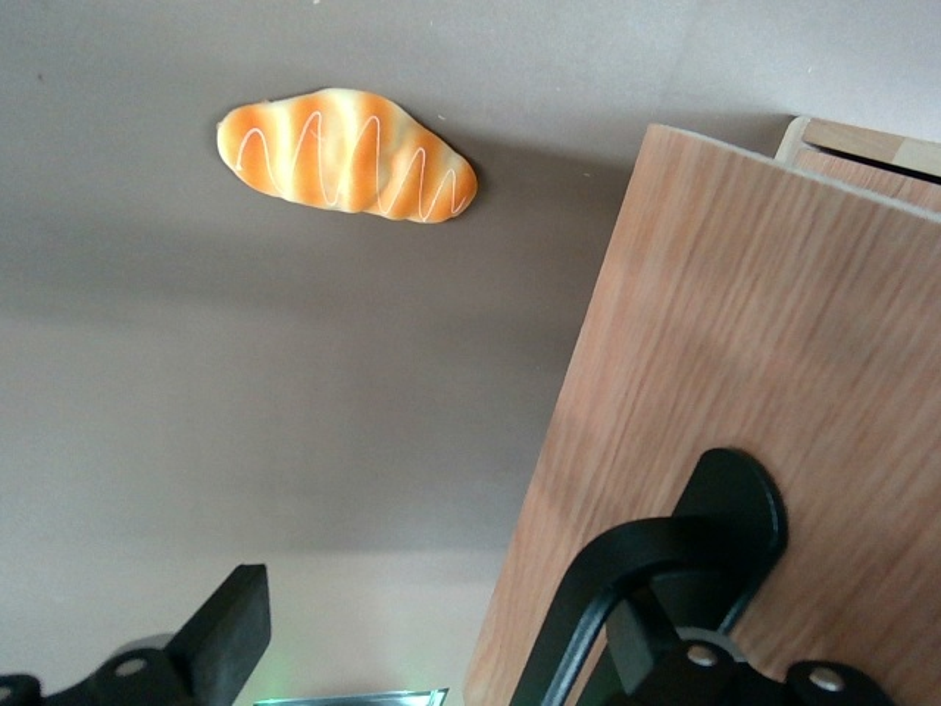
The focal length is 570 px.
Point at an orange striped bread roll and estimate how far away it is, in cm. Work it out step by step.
Position in the image: (331, 147)
Opposite edges: (217, 131), (472, 169)
Span in pixels = √((472 - 217)² + (169 - 131)²) = 258 px
Real span ≈ 13.0 cm
Distance = focal length × real span / span in pixels = 570 × 13.0 / 258 = 28.7 cm
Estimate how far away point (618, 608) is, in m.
0.13
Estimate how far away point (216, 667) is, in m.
0.12
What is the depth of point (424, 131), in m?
0.30
